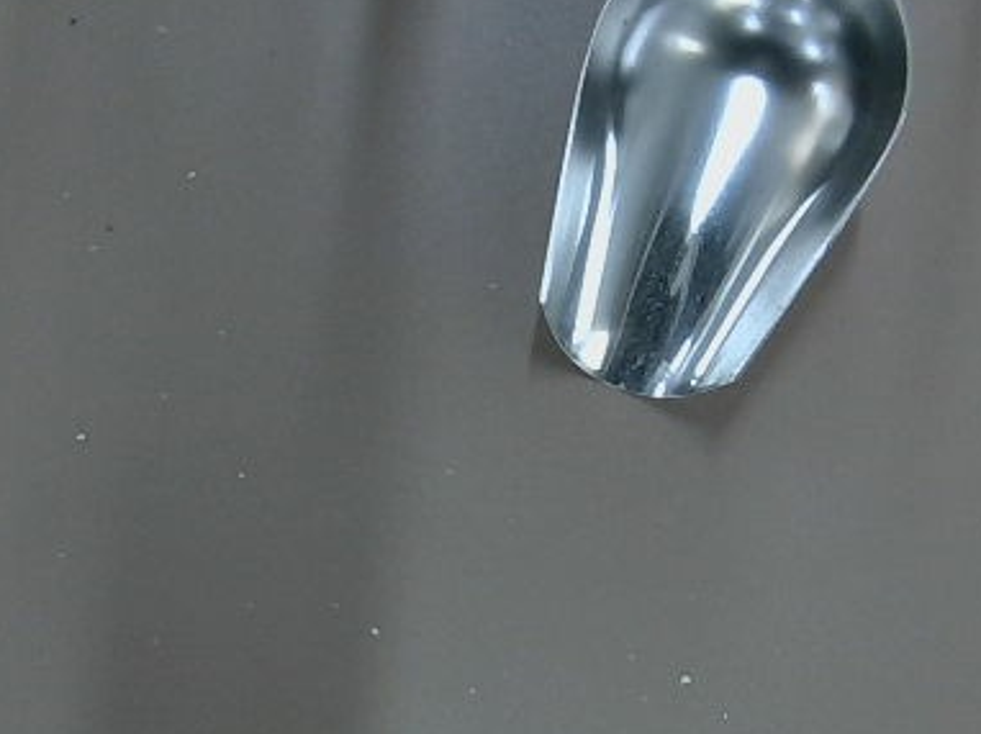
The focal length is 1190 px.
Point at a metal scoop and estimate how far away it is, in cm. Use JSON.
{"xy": [746, 78], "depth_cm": 36.8}
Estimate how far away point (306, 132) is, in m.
0.401
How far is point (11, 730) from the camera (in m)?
0.391
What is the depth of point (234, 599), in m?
0.392
